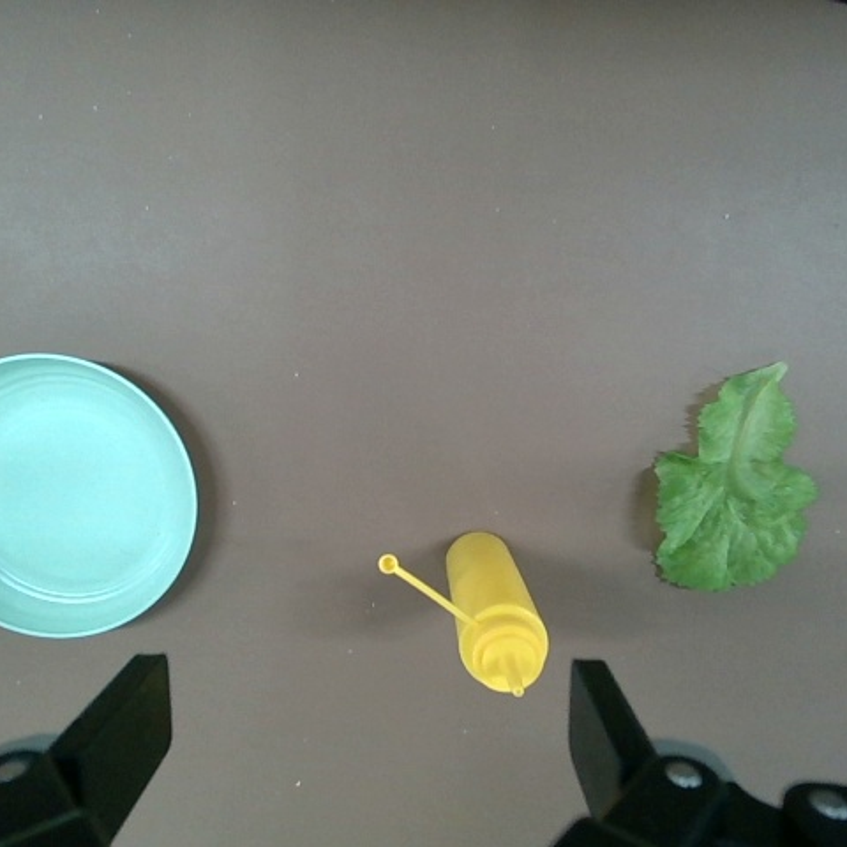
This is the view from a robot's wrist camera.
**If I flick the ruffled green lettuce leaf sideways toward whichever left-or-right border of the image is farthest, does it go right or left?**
left

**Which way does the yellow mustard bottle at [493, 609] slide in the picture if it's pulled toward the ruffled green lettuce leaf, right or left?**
right

